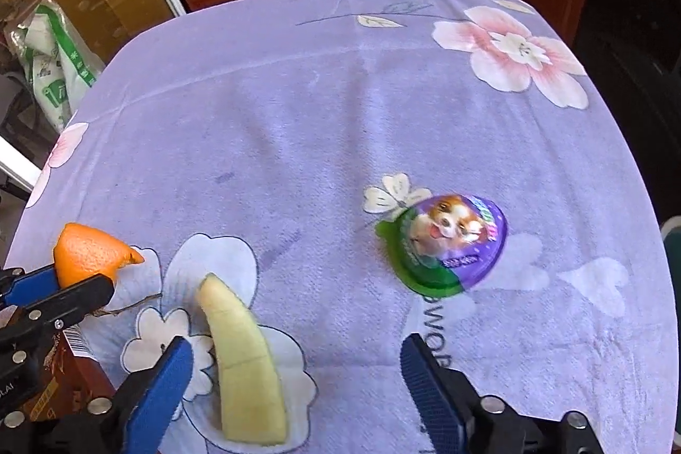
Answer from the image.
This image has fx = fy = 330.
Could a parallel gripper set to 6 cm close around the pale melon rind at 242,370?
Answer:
yes
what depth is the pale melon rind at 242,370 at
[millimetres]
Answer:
~146 mm
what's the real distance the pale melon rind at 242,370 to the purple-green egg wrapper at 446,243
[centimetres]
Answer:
~11.0 cm
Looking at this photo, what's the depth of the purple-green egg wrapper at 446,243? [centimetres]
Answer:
~13.3 cm
